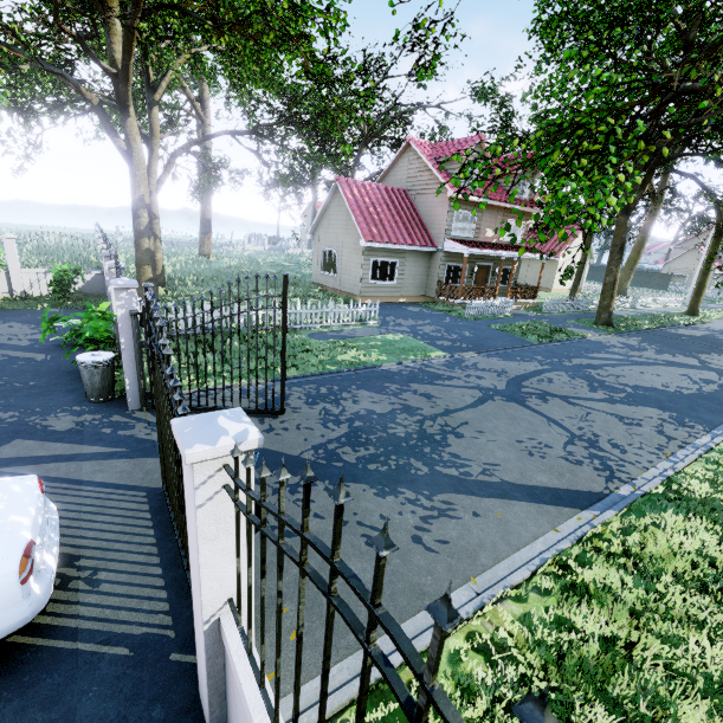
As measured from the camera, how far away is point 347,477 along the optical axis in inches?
242

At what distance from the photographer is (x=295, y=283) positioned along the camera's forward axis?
84.2 ft

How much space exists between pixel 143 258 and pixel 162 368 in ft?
37.0

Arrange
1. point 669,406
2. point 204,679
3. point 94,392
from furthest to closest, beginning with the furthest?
point 669,406 > point 94,392 > point 204,679

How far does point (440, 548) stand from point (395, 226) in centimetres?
1971

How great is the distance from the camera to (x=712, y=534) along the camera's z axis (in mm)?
5601

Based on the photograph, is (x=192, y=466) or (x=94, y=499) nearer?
(x=192, y=466)

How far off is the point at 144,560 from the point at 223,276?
75.4 ft

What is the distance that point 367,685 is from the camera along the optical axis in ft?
3.42

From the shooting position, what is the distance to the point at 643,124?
5529 millimetres

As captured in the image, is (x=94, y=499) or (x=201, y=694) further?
(x=94, y=499)

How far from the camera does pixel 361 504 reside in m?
5.55

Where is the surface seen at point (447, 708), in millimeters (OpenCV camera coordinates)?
(176, 707, 764)

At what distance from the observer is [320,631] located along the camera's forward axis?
12.2 feet

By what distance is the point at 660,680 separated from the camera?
340 centimetres

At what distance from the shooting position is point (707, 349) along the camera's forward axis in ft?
60.8

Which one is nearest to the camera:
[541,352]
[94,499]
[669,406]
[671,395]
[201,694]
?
[201,694]

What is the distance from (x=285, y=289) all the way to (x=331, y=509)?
3.97 meters

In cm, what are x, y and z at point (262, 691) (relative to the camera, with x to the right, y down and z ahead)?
(-53, 178, 201)

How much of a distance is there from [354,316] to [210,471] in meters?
14.2

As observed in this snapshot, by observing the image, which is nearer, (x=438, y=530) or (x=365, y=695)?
(x=365, y=695)

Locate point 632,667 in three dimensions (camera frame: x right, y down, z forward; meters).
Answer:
(2.53, 2.86, 3.52)

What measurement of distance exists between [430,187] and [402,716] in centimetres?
2418
